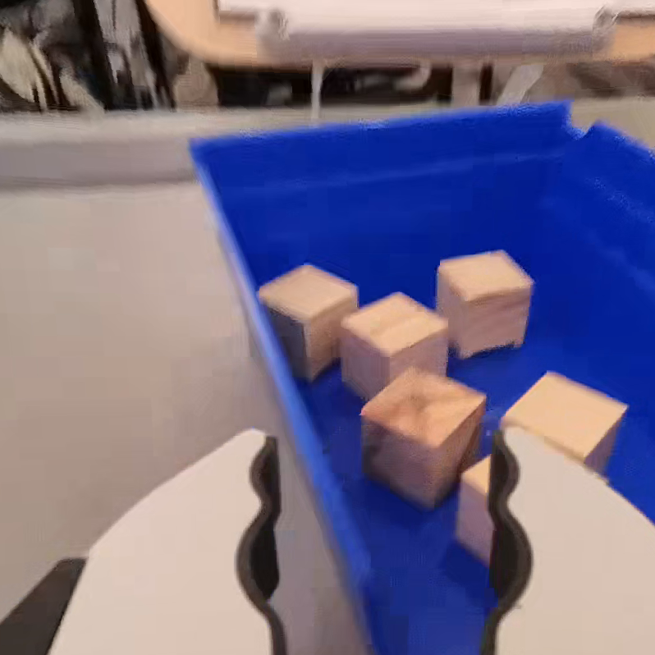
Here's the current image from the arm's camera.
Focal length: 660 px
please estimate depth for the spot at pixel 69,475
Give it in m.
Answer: 0.310 m
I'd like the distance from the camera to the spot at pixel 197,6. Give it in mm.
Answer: 440 mm
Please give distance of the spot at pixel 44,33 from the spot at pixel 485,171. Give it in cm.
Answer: 204.0 cm
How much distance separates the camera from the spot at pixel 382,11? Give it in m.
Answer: 0.435 m
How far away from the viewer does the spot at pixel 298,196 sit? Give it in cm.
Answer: 37.8 cm
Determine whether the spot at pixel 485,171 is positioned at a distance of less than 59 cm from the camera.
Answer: Yep
